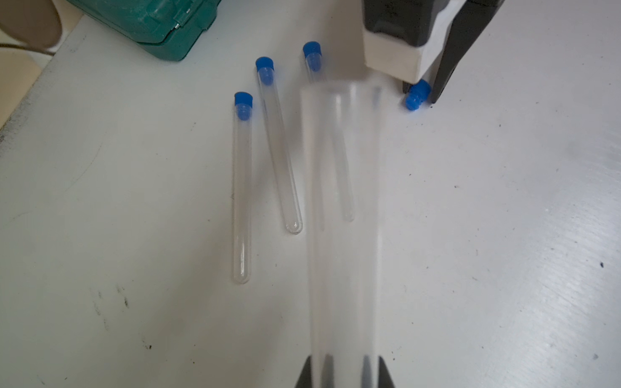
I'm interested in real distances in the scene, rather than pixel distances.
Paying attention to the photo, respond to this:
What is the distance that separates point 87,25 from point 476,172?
466 millimetres

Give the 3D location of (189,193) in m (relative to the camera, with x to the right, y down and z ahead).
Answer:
(-0.109, 0.000, 0.277)

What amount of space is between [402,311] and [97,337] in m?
0.263

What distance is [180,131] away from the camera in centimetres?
30.1

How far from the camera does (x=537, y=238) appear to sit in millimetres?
180

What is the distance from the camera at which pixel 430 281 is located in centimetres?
19.4

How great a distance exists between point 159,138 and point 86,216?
0.329 feet

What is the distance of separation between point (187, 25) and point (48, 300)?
0.279 meters

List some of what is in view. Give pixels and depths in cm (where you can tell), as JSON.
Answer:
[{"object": "blue stopper", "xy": [242, 100], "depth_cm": 27.5}, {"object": "clear test tube", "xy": [342, 221]}]

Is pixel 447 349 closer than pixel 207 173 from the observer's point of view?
Yes

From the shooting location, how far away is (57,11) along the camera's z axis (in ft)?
1.332

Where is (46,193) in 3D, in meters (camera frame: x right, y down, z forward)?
(-0.269, 0.001, 0.330)

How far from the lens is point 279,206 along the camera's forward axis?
246 millimetres

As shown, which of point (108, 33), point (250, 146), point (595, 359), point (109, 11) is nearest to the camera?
point (595, 359)

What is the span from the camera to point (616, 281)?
6.28 inches

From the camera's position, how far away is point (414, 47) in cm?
13.2

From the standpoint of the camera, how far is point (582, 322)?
0.523 ft

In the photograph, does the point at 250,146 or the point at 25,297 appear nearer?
the point at 250,146
